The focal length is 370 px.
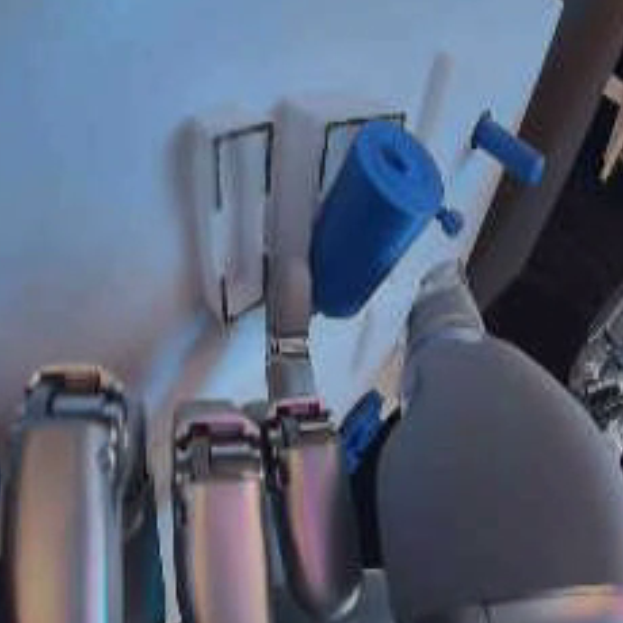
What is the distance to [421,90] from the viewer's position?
5.84 inches

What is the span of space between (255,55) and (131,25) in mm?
36

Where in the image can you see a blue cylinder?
(375, 215)

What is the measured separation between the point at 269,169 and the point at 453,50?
106mm

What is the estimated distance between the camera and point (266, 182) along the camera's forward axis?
11.4 centimetres

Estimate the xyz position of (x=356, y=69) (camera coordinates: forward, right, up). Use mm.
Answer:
(120, 14, 70)

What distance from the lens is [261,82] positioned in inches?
3.96

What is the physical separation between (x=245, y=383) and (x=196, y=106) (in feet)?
0.338

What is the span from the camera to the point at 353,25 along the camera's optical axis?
10.9 cm

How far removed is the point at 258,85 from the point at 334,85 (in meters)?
0.030

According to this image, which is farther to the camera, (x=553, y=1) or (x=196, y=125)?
(x=553, y=1)

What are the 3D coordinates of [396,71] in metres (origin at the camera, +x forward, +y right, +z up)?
(0.133, 0.032, 0.078)

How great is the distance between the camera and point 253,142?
0.103 meters

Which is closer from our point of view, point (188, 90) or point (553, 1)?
point (188, 90)

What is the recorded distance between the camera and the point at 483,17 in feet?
0.485

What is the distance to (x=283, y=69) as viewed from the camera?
103 millimetres

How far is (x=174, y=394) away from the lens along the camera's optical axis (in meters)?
0.138

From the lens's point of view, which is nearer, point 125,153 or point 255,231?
point 125,153
